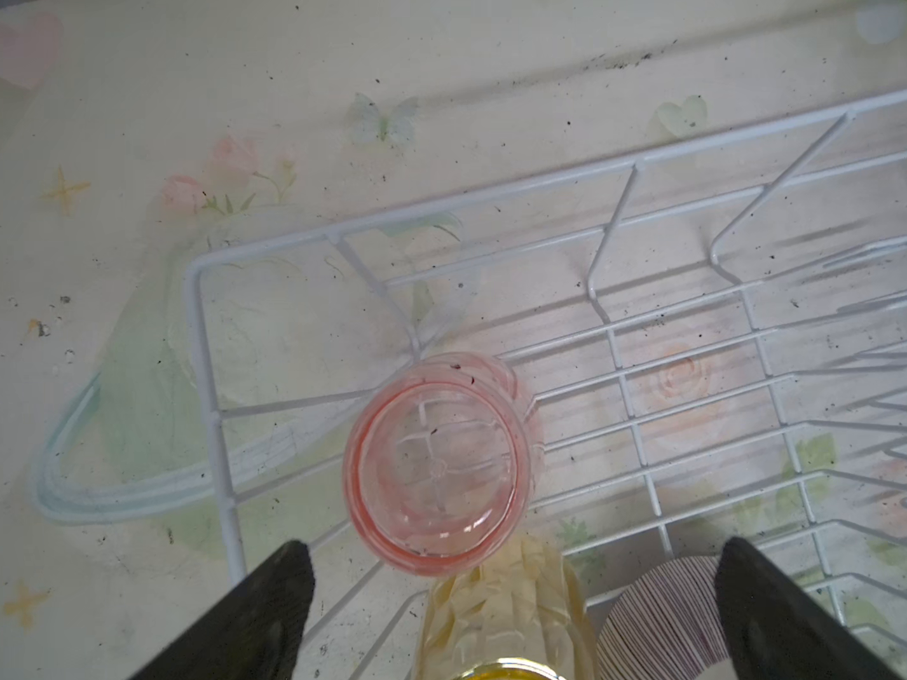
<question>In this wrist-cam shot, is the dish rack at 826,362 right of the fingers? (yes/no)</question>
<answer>Yes</answer>
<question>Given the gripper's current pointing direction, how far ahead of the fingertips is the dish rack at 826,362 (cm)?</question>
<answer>16.4 cm</answer>
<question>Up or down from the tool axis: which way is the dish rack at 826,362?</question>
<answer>Down</answer>
